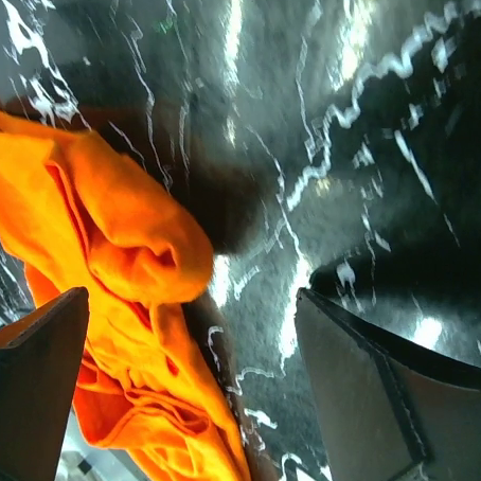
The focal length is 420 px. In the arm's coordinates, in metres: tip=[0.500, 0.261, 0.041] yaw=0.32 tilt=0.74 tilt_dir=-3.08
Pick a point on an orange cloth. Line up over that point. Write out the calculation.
Orange cloth: at (68, 203)
Where the gripper would land: (238, 255)
Gap right in the picture ~ -0.066 m
Gap up in the picture ~ 0.013 m
Picture right, in the arm's axes = (cos(yaw), sin(yaw)) = (cos(0.32), sin(0.32)) = (0.949, 0.315)
Picture up, in the arm's axes = (-sin(yaw), cos(yaw)) = (-0.315, 0.949)
Move = gap right * picture right + gap up * picture up = -0.066 * (0.949, 0.315) + 0.013 * (-0.315, 0.949) = (-0.067, -0.008) m
New position = tip + move = (0.500, 0.261) + (-0.067, -0.008) = (0.433, 0.253) m
Length of the move = sqrt((-0.067)**2 + (-0.008)**2) = 0.067 m
Lined up before moving (within 0.02 m)? 0.067 >= 0.02, so no
